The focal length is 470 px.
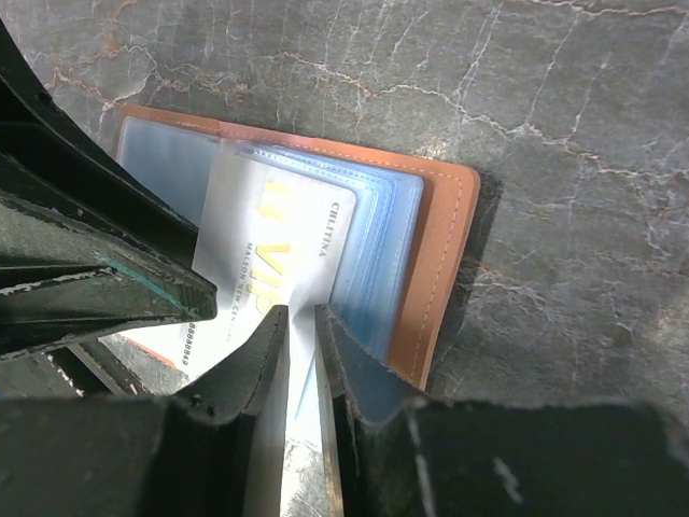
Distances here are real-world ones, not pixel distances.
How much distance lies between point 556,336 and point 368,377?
6.5cm

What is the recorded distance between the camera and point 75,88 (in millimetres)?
222

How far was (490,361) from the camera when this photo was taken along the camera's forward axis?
0.14 meters

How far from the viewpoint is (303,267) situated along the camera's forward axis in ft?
0.50

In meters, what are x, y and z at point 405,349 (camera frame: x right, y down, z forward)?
(0.018, 0.027, 0.138)

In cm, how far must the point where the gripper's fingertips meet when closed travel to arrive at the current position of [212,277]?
4.4

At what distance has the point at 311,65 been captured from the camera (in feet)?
0.52

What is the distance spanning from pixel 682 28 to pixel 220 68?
0.464 feet

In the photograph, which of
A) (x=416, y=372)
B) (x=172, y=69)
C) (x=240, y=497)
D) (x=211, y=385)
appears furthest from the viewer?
(x=172, y=69)

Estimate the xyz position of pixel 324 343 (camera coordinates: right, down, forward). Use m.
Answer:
(-0.005, 0.020, 0.108)

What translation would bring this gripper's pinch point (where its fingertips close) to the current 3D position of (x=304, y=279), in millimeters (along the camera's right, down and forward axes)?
(0, -11, 4)

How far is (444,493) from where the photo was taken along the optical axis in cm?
3.0

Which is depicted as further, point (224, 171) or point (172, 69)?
point (172, 69)

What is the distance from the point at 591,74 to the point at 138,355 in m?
0.20

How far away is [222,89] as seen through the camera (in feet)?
0.58

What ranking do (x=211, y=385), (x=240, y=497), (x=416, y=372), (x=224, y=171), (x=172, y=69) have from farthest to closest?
(x=172, y=69) → (x=224, y=171) → (x=416, y=372) → (x=211, y=385) → (x=240, y=497)

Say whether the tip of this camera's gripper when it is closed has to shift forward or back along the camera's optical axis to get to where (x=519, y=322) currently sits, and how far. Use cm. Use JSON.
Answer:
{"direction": "back", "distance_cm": 1.8}

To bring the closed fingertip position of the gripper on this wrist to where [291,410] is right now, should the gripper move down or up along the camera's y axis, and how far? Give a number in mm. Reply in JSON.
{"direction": "down", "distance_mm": 35}

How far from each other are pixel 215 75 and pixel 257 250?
0.239ft

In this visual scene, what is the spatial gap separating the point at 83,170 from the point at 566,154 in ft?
0.47

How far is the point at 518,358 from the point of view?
0.433ft

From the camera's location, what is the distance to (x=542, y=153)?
12.6 centimetres

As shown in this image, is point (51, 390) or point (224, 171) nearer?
point (224, 171)

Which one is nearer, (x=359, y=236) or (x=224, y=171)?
(x=359, y=236)

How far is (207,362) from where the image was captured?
7.12 inches

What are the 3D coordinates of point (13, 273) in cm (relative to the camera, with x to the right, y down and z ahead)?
(-9.8, 0.4, 12.9)

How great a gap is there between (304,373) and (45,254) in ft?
0.29
